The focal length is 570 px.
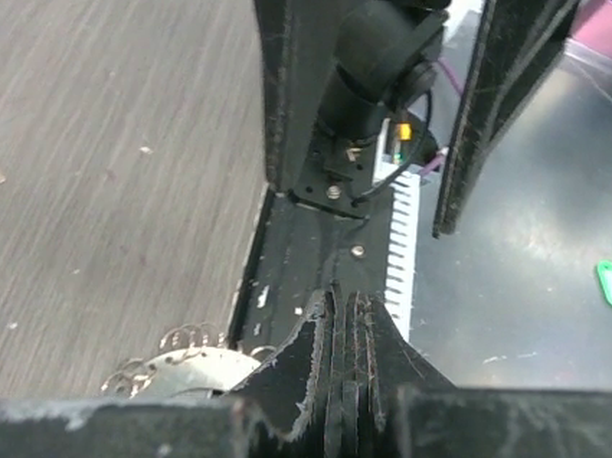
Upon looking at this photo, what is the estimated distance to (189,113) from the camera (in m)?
0.476

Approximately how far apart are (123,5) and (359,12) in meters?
0.230

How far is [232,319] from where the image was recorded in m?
0.407

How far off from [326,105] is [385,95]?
0.231ft

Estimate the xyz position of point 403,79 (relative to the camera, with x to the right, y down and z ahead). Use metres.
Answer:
(0.071, -0.108, 0.407)

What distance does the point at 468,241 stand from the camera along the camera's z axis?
1.663 feet

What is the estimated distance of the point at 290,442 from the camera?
0.044 m

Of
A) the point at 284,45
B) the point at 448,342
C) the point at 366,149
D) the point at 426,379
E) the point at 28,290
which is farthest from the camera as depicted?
the point at 366,149

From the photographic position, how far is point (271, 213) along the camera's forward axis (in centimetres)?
45.7

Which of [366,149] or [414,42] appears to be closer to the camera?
[414,42]

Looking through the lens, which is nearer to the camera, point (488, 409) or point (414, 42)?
point (488, 409)

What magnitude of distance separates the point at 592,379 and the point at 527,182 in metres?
0.205

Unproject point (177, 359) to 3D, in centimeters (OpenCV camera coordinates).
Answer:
(-8.4, 8.6, 38.1)

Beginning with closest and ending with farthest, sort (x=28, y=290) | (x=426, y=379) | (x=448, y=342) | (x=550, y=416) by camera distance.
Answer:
(x=550, y=416), (x=426, y=379), (x=28, y=290), (x=448, y=342)

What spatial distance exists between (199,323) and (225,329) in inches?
0.72

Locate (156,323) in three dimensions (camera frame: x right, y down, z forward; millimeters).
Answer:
(-99, 63, 388)

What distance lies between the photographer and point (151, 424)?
0.034 meters

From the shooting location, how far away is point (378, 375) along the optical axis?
87 mm

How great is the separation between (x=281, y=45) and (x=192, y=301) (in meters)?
0.282

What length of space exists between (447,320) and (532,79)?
0.318 metres

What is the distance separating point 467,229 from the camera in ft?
1.680

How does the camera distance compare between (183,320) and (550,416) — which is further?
(183,320)

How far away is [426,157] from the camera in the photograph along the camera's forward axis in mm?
539
